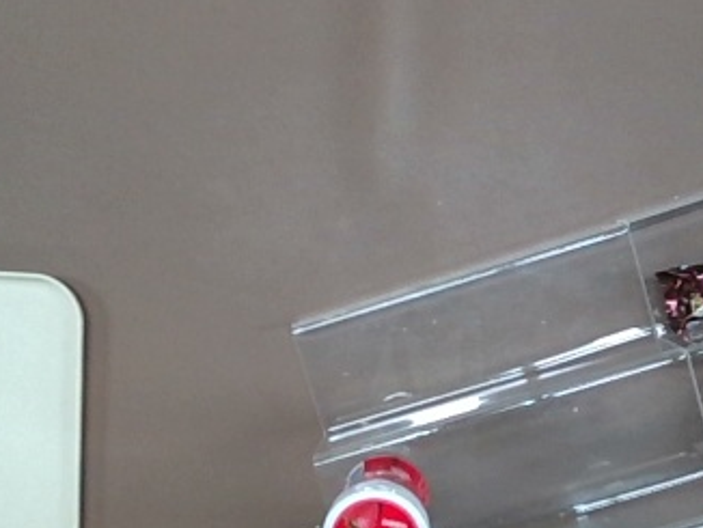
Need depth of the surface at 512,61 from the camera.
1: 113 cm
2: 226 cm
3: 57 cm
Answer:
3
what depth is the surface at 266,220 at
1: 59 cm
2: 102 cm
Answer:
1
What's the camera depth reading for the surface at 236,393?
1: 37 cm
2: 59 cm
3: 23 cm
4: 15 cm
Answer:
2
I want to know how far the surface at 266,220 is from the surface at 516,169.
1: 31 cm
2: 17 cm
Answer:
2
